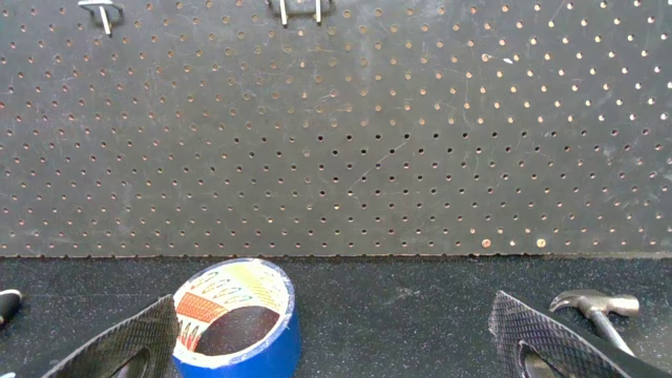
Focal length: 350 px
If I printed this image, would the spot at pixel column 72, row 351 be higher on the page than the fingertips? no
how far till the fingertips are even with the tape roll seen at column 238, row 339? 101 mm
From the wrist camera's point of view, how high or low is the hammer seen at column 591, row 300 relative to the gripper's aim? 125 mm down
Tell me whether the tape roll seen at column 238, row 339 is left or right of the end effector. left
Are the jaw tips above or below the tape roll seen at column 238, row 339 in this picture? above
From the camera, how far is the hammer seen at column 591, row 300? 263 mm
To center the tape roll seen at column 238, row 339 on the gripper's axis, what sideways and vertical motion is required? 74 mm left, 147 mm down
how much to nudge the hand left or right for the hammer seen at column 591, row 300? 196 mm right
